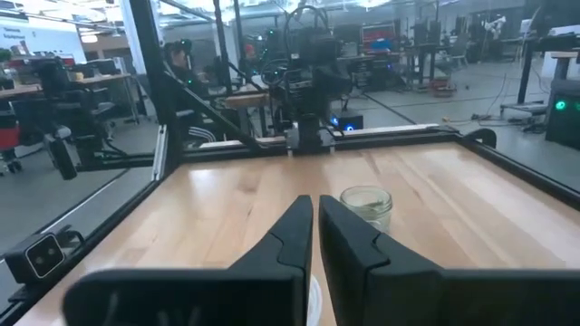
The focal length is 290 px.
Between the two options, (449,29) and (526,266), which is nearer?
(526,266)

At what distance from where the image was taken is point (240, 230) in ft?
1.48

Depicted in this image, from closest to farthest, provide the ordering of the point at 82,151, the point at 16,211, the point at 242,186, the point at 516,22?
the point at 242,186
the point at 82,151
the point at 16,211
the point at 516,22

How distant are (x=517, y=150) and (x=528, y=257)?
327.1 cm

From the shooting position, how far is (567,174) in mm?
2352

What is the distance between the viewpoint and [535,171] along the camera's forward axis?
505 millimetres

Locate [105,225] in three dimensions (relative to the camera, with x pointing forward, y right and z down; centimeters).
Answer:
(49.7, -31.4, 10.9)

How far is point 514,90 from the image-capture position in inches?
163.11

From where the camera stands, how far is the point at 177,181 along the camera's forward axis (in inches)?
26.23

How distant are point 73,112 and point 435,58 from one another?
520.1 cm

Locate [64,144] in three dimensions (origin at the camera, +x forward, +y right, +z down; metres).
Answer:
(0.756, -0.583, -0.047)

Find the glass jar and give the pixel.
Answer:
(366, 207)

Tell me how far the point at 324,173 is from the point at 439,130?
1.225ft

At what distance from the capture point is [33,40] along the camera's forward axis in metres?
4.05

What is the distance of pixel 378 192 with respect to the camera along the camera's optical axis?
1.393 ft

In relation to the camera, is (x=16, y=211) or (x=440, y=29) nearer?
(x=16, y=211)

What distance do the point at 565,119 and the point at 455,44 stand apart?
2228mm

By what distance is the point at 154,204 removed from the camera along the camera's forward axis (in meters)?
0.57
